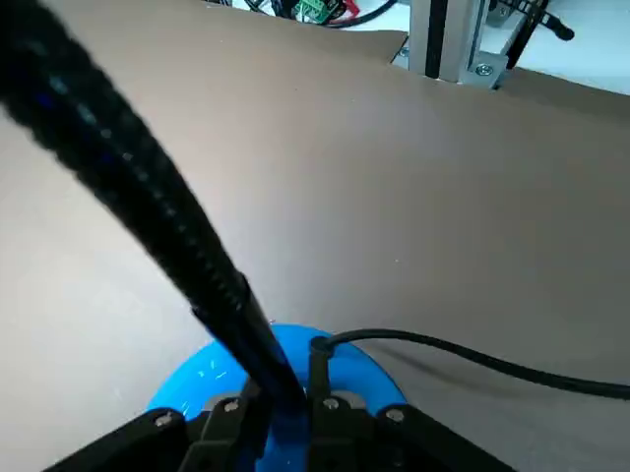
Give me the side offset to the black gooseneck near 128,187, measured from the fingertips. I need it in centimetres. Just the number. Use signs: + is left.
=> +1.4
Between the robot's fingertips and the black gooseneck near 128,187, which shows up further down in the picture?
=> the robot's fingertips
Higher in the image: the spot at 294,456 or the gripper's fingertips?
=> the gripper's fingertips
